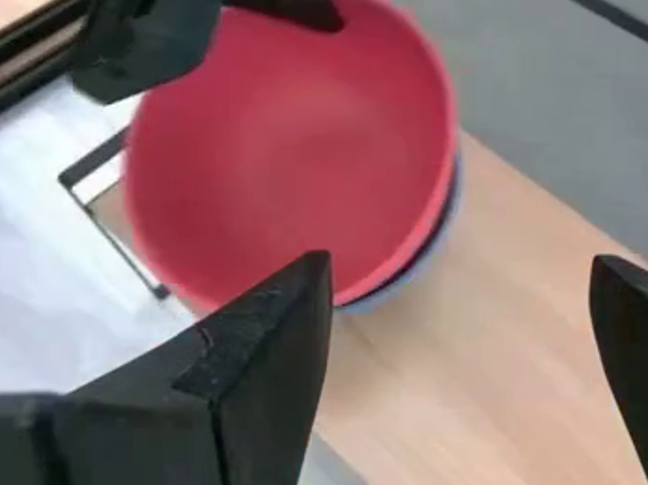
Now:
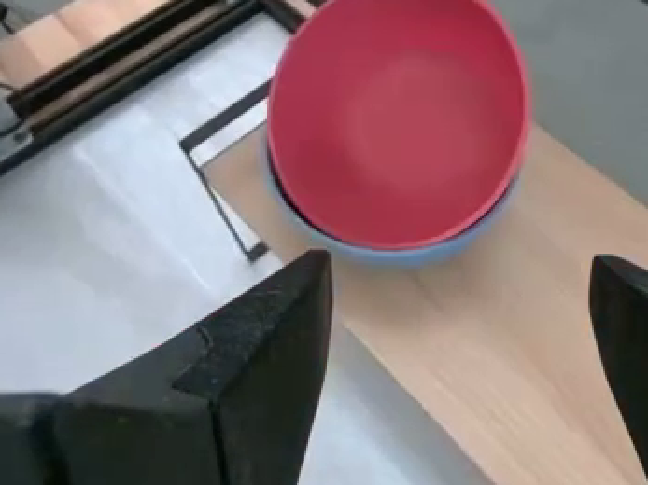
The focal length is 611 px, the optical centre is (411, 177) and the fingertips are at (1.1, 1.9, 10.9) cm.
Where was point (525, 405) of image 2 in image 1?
[481, 468]
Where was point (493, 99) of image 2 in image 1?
[414, 120]
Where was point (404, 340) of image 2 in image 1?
[348, 408]
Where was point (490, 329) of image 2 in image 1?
[439, 382]
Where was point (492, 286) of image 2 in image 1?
[438, 333]
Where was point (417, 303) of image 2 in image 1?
[360, 362]
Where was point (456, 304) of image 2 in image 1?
[402, 360]
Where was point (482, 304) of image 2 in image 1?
[430, 355]
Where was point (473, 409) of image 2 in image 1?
[425, 480]
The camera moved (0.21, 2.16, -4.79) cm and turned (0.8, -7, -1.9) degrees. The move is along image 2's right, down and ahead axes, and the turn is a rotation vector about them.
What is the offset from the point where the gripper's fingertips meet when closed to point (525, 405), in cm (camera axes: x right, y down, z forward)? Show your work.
In image 1: (481, 468)
Lens distortion: small
Without the rotation = (481, 468) rotated by (-0.8, 7, 1.9) degrees = (549, 488)
Shift in y = 488 - 405 = 83 px
Pixels from centre = 488 - 177 = 311 px
Depth = (focal length * move down - pixels from centre * move ahead) / shift = (611 * 2.16 - 311 * (-4.79)) / 83 = (1319.76 - (-1489.69)) / 83 = 2809.45 / 83 = 33.8 cm
Right of the camera ~ 6.4 cm
Down from the camera ~ 12.8 cm
From the fingertips = (right, down, depth) - fingertips = (6.4, 12.8, 33.8) - (1.1, 1.9, 10.9) = (5.3, 10.9, 22.9) cm
Between the fingers? no
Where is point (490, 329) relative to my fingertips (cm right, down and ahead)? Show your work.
In image 1: (439, 382)
Lens distortion: small
Without the rotation = (439, 382) rotated by (-0.8, 7, 1.9) degrees = (508, 396)
Shift in y = 396 - 329 = 67 px
Pixels from centre = 396 - 177 = 219 px
Depth = (focal length * move down - pixels from centre * move ahead) / shift = (611 * 2.16 - 219 * (-4.79)) / 67 = (1319.76 - (-1049.01)) / 67 = 2368.77 / 67 = 35.4 cm
Right of the camera = (x - centre x) * depth / focal length = (490 - 411) * 35.4 / 611 = 4.6 cm
Down from the camera = (y - centre y) * depth / focal length = (329 - 177) * 35.4 / 611 = 8.8 cm
From the fingertips = (right, down, depth) - fingertips = (4.6, 8.8, 35.4) - (1.1, 1.9, 10.9) = (3.5, 6.9, 24.5) cm
Between the fingers? no
